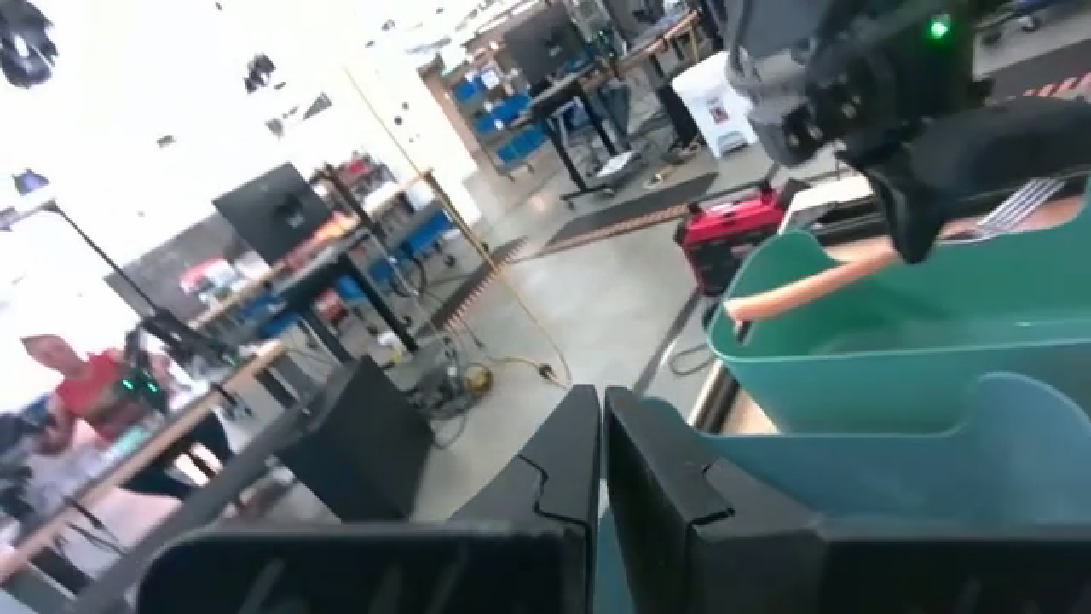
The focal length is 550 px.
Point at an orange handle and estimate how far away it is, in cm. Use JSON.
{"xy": [762, 306], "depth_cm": 37.6}
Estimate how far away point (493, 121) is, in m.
5.87
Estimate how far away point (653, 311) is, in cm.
266.5
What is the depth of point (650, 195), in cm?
400.4
